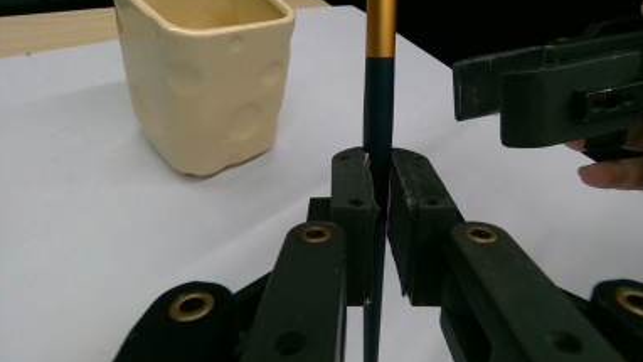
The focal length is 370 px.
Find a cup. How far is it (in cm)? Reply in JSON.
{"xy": [197, 103], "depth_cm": 20.3}
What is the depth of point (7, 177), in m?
0.217
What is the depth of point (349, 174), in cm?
9.5
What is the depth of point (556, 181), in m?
0.368
